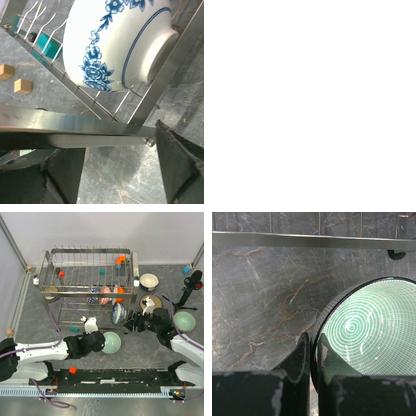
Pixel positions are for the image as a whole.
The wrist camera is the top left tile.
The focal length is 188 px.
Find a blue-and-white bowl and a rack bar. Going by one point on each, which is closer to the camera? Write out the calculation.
Blue-and-white bowl: at (113, 39), depth ≈ 12.7 cm
Rack bar: at (48, 123), depth ≈ 9.1 cm
Depths: 9.1 < 12.7
Closer to the camera: rack bar
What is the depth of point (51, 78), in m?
0.373
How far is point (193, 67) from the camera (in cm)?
22.4
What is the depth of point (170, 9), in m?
0.146
